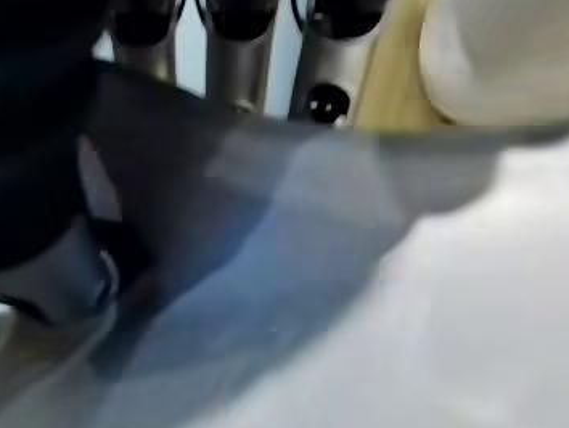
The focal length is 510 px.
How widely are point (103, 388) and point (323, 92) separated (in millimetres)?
86

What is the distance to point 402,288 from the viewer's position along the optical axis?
0.439ft

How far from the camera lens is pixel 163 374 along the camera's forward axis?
107 mm

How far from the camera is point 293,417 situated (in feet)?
0.35

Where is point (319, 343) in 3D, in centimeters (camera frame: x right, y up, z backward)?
(0.8, -3.0, -11.9)

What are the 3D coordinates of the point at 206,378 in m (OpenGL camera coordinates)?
(-0.017, -0.036, -0.108)

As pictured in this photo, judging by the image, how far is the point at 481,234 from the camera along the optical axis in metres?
0.15

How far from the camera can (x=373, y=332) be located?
12.5 cm

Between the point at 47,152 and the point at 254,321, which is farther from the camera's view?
the point at 254,321

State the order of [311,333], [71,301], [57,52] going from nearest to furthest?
[57,52] < [71,301] < [311,333]

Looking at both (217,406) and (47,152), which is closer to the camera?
(47,152)

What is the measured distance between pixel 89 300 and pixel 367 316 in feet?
0.22

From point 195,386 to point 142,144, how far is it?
0.06 meters

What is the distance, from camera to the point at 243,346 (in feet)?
0.37

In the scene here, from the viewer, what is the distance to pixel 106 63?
0.359 ft

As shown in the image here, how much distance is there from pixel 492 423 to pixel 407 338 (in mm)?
23

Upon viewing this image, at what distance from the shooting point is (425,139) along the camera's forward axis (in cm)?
15.6

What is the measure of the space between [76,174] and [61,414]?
0.06 meters

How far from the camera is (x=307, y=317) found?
0.12 metres

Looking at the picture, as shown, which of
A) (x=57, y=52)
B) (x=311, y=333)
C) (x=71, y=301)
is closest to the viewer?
(x=57, y=52)

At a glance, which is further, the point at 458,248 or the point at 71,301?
the point at 458,248

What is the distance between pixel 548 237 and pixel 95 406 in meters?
0.12

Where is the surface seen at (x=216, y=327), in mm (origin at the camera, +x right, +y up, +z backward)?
(-16, -26, -115)
